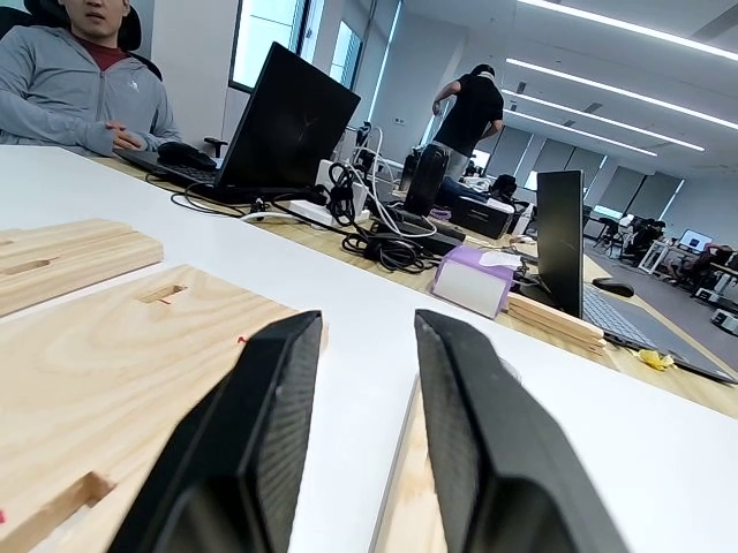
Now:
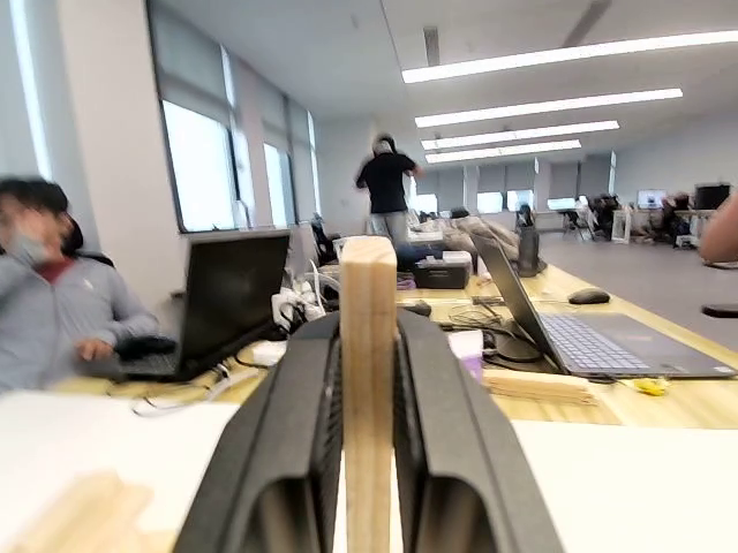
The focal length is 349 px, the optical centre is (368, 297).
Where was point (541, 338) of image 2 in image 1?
[572, 288]
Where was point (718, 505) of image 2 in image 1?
[695, 450]
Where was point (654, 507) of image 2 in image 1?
[638, 429]
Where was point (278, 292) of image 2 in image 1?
[328, 158]
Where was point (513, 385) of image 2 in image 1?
[533, 313]
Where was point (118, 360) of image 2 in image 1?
[157, 158]
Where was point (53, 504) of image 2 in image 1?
[96, 224]
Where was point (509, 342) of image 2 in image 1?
[530, 287]
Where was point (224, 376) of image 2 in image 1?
[260, 209]
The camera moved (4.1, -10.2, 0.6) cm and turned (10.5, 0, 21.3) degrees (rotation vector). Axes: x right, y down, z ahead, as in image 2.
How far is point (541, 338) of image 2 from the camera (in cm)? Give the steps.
Same point in image 1: (572, 288)
Lens distortion: small
With the camera's turn undone = (572, 288) rotated by (-10.5, 0, -21.3) degrees = (565, 277)
Shift in y = 277 - 338 = -61 px
Pixels from centre = 277 - 297 = -20 px
Depth = (focal length × move down - pixels from centre × move ahead) / shift = (349 × (-10.2) - (-20) × 0.6) / (-61) = (-3559.8 - (-12)) / (-61) = -3547.8 / (-61) = 58.2 cm
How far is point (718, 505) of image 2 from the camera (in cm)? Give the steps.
Same point in image 1: (695, 450)
Lens distortion: too large to triangulate
Estimated depth ≈ 29.3 cm
